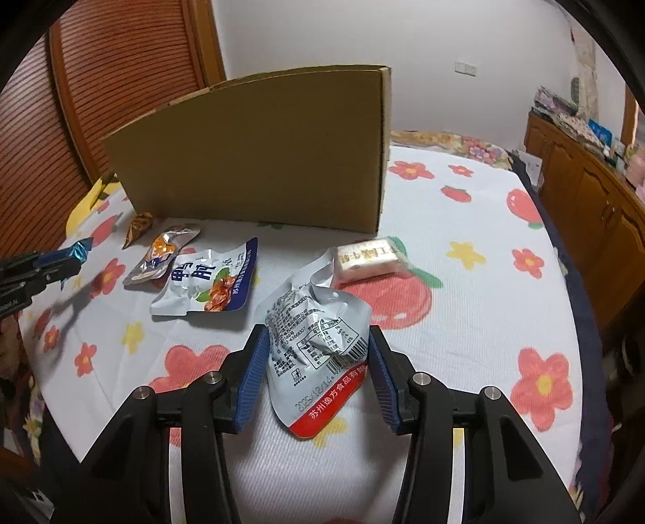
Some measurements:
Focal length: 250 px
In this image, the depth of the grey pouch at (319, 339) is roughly 4 in.
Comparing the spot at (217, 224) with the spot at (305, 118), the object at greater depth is the spot at (217, 224).
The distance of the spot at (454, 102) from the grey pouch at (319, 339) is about 82 in.
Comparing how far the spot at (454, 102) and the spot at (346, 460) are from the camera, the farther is the spot at (454, 102).
